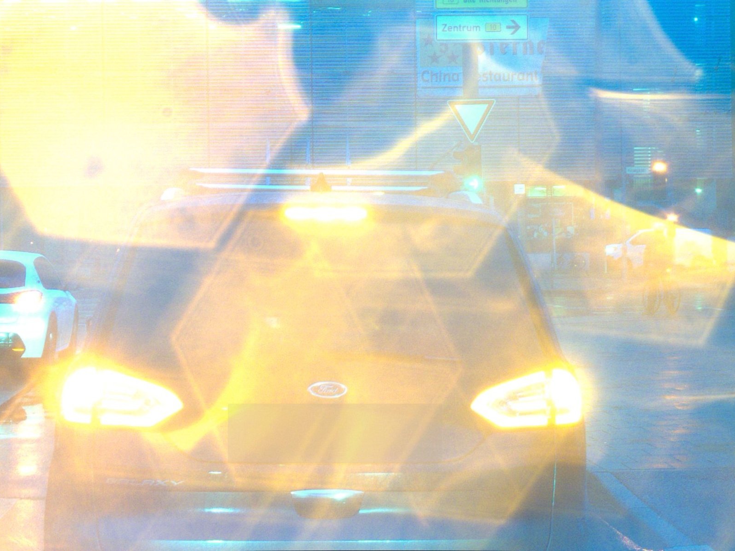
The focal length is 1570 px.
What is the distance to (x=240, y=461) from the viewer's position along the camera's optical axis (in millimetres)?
4511

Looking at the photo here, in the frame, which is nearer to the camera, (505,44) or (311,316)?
(311,316)

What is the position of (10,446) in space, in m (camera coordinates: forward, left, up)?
(17.63, 4.00, -1.90)

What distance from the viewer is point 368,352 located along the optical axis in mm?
4734

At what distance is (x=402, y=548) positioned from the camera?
468cm

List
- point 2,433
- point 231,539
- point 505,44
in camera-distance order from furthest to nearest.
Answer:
point 505,44 → point 2,433 → point 231,539

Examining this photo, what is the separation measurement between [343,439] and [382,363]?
254 mm

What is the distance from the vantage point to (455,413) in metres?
4.76

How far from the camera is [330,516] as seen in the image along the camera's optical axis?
4.68 metres

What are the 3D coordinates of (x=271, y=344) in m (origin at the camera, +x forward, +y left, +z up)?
(4.69, 0.29, -0.20)

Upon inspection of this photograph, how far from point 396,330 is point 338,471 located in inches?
18.1

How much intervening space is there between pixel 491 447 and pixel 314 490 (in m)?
0.55

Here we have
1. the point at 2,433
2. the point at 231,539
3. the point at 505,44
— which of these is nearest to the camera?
the point at 231,539

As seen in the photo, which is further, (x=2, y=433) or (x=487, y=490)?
(x=2, y=433)

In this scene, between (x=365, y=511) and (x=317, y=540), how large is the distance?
0.56ft

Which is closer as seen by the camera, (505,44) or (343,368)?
(343,368)

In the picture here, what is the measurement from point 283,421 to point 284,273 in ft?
1.44

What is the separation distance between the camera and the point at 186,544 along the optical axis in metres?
4.62

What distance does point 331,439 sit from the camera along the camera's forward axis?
15.5 feet

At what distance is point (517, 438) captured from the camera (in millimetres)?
4843

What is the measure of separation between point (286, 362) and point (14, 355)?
535 inches

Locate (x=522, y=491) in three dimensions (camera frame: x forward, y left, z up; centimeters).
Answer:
(467, -46, -64)

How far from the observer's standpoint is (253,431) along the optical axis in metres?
4.69
